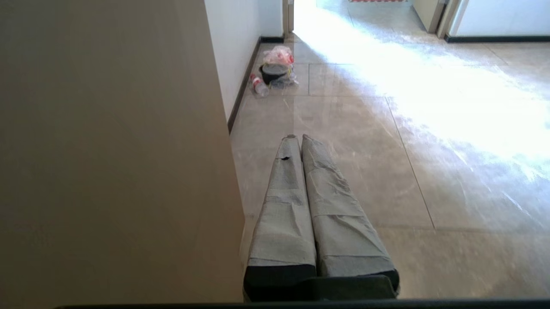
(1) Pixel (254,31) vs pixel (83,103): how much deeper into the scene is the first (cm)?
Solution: The offset in depth of pixel (254,31) relative to pixel (83,103) is 170.6cm.
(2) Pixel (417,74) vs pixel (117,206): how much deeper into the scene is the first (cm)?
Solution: The offset in depth of pixel (417,74) relative to pixel (117,206) is 146.9cm.
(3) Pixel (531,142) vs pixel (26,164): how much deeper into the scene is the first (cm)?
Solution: The offset in depth of pixel (531,142) relative to pixel (26,164) is 104.7cm.
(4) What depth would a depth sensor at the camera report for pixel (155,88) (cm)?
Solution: From the viewpoint of this photo, pixel (155,88) is 24.9cm away.
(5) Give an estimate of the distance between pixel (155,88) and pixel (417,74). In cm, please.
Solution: In the real scene, pixel (155,88) and pixel (417,74) are separated by 176.4cm, point to point.
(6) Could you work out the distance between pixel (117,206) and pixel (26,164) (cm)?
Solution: Going straight from pixel (117,206) to pixel (26,164) covers 7.3cm.
